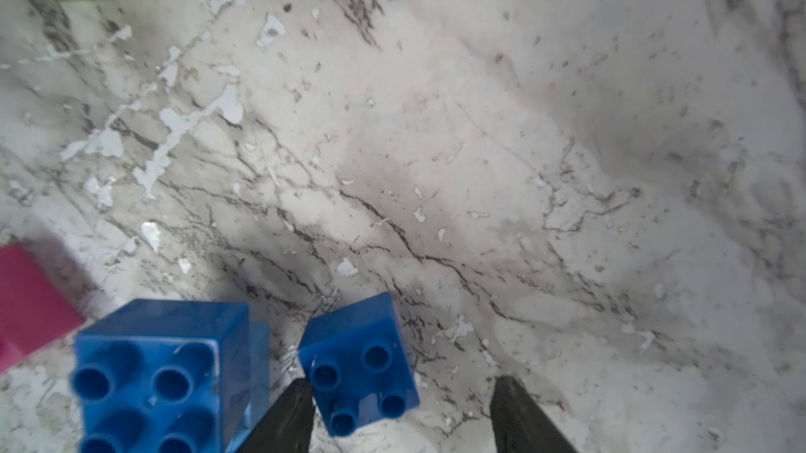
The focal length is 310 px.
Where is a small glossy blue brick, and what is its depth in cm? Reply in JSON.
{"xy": [351, 353], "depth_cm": 9.8}
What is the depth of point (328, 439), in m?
0.123
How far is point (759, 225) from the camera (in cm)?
12.4
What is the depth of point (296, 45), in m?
0.099
